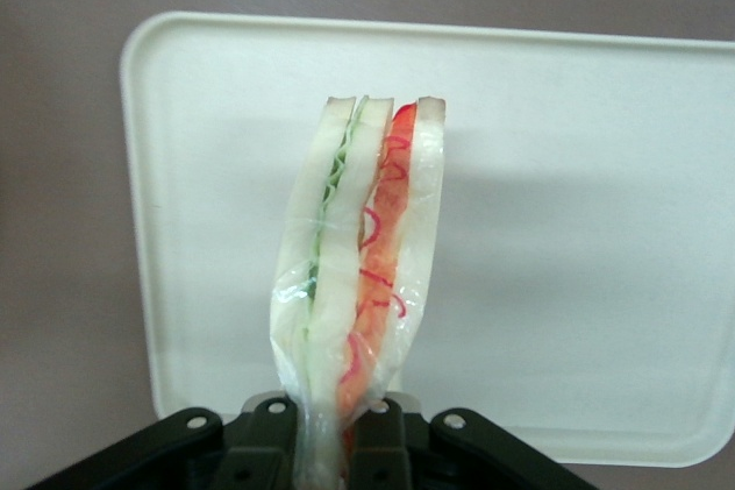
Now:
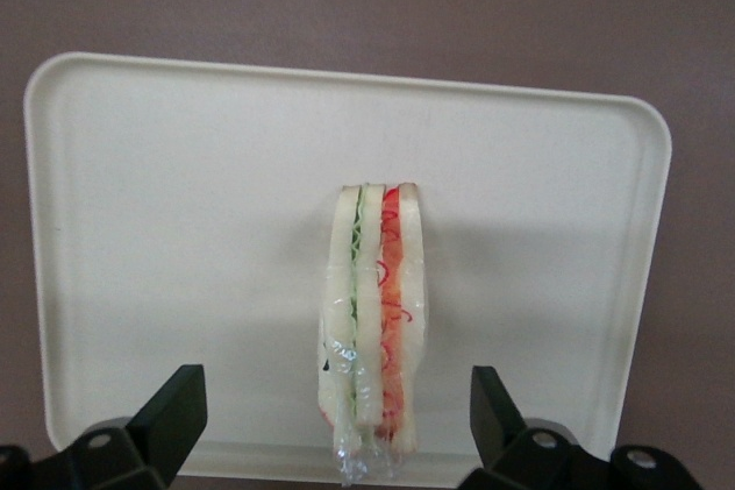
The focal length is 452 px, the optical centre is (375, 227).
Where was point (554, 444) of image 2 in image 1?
on the gripper
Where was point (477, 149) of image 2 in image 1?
[613, 111]
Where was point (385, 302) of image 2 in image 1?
moved
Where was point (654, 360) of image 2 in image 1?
out of view
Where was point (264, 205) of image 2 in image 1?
hidden
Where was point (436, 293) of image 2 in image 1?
[558, 268]
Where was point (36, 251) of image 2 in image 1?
[138, 231]
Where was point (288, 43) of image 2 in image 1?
out of view
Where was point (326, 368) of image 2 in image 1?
moved
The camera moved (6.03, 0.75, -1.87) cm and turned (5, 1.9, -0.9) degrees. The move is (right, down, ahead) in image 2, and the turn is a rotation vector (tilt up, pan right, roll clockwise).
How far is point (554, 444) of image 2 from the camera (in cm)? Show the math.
Match in image 1: it moves with the camera, so can't triangulate
Estimated depth ≈ 10.1 cm
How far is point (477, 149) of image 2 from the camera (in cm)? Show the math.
Match in image 1: (613, 111)
Lens distortion: small
Corrected for the turn = (613, 111) rotated by (-5, -1.9, 0.9) degrees = (592, 157)
Disparity in x = 592 − 477 = 115 px
Pixels from centre = 592 − 375 = 217 px
Depth = (focal length × move right − pixels from centre × move ahead) / disparity = (452 × 6.03 − 217 × (-1.87)) / 115 = (2725.56 − (-405.79)) / 115 = 3131.35 / 115 = 27.2 cm
